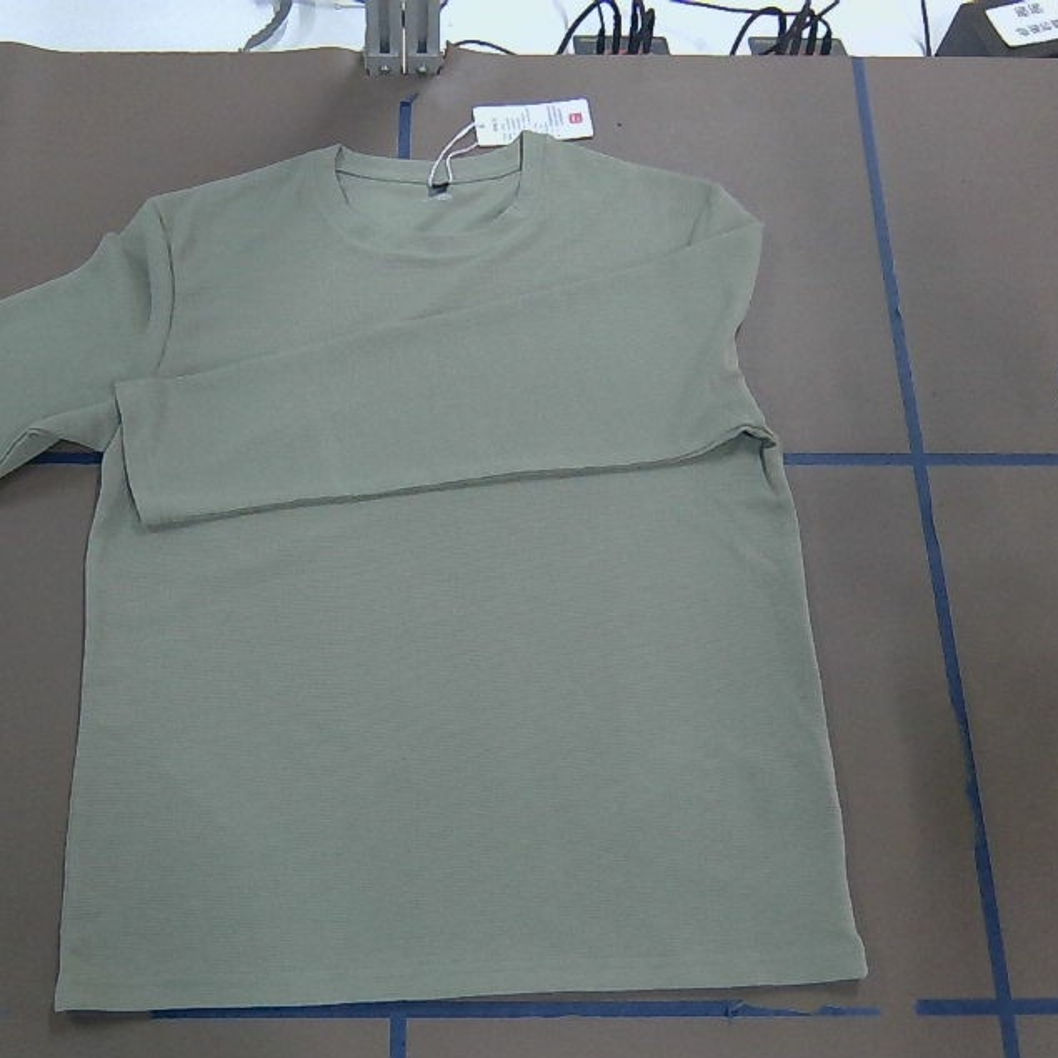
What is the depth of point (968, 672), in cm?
84.6
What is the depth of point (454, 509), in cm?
88.6
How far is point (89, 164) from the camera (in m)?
0.991
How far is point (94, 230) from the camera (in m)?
0.975
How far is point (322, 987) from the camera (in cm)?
75.7
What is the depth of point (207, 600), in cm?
85.4
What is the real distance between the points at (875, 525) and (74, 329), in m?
0.647
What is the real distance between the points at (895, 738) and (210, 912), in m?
0.490
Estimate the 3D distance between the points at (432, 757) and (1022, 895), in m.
0.410
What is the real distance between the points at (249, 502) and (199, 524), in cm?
4.1
